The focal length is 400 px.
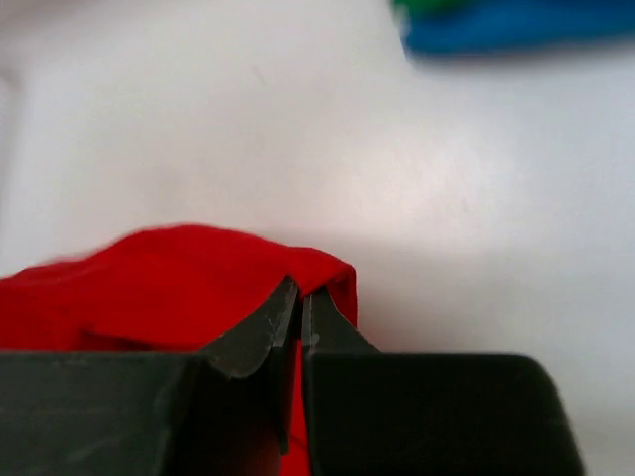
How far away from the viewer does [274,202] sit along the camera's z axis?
0.43 metres

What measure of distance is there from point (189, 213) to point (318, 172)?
17.3 centimetres

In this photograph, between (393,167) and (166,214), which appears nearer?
(393,167)

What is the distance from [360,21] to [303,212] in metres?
0.21

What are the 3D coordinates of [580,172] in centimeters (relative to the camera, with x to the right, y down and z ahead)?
(21.4, -5.3, 31.7)

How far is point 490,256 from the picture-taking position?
338 mm

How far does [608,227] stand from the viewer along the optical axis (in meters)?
0.30

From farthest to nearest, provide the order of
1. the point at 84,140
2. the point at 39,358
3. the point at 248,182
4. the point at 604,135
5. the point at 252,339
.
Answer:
the point at 84,140, the point at 248,182, the point at 604,135, the point at 252,339, the point at 39,358

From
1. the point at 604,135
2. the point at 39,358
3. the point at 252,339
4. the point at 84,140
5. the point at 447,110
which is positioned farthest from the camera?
the point at 84,140

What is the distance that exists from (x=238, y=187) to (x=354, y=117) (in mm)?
152

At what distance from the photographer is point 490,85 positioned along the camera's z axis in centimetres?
35.4

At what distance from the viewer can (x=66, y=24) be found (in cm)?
62.1

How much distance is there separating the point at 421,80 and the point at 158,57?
36.0 cm

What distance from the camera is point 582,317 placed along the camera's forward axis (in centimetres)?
30.6

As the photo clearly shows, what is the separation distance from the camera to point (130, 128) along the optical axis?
539 millimetres

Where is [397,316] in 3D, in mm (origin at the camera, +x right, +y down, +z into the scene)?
(74, 73, 365)

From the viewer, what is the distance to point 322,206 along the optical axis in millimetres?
409

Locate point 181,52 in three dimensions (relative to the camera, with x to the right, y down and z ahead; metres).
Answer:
(-0.177, -0.242, 0.515)

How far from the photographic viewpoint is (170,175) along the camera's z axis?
50.0 cm

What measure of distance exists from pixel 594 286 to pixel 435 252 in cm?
12.4

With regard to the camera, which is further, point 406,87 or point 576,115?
point 406,87

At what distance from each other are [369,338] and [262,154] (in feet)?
0.76

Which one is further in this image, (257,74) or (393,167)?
(257,74)
